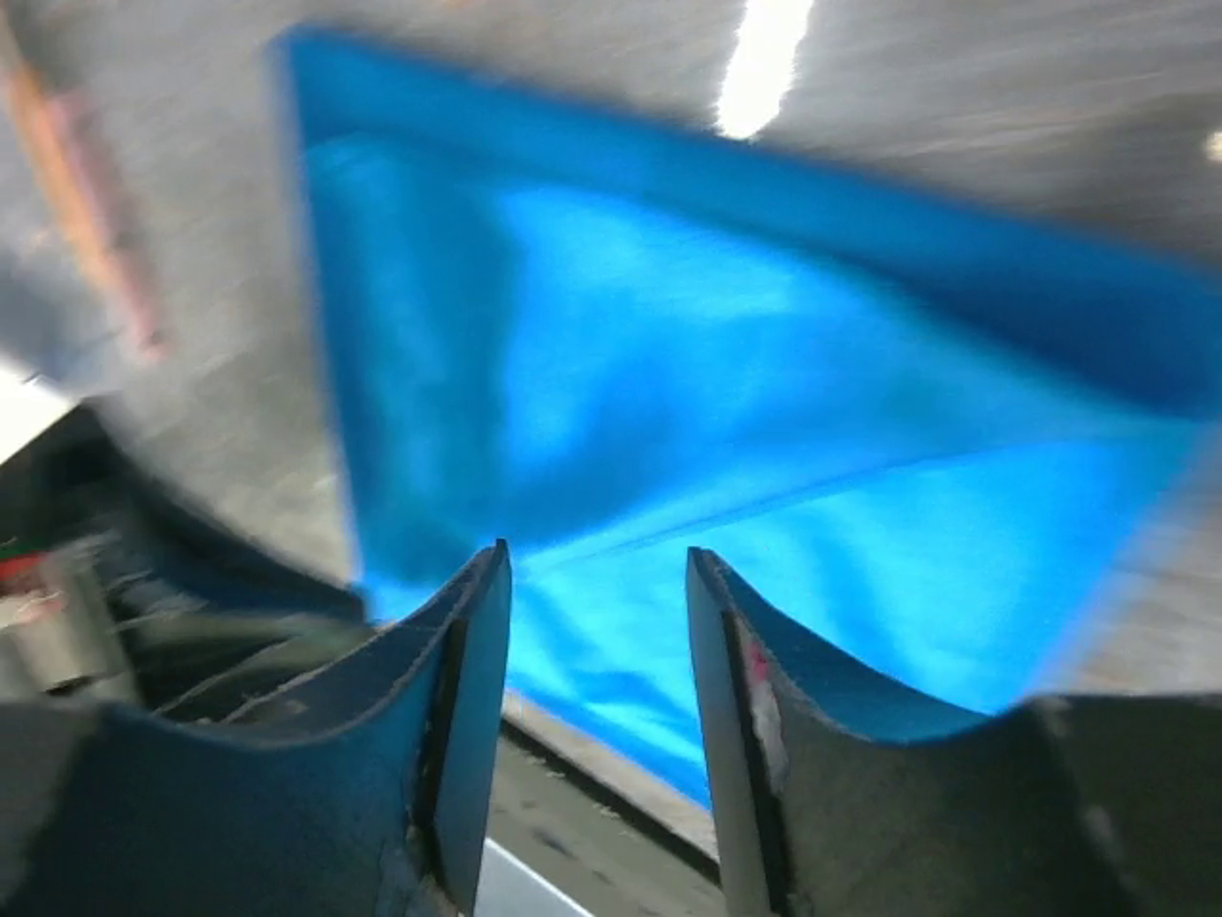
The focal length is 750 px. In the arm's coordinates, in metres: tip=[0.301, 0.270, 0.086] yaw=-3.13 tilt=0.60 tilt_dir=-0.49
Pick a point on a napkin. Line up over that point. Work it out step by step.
Napkin: at (764, 383)
Where the gripper would land: (729, 419)
Error right in the image ≈ 0.008 m
Error up in the image ≈ 0.013 m
Image right, in the arm's axes = (cos(yaw), sin(yaw)) = (cos(-3.13), sin(-3.13)) = (-1.000, -0.012)
Image up, in the arm's axes = (-sin(yaw), cos(yaw)) = (0.012, -1.000)
Move = error right * image right + error up * image up = 0.008 * (-1.000, -0.012) + 0.013 * (0.012, -1.000) = (-0.008, -0.013) m
Target = tip + move = (0.301, 0.270) + (-0.008, -0.013) = (0.293, 0.257) m
Distance to move = sqrt((-0.008)^2 + (-0.013)^2) = 0.015 m
Already lined up (within 0.02 m)? 0.015 < 0.02, so yes
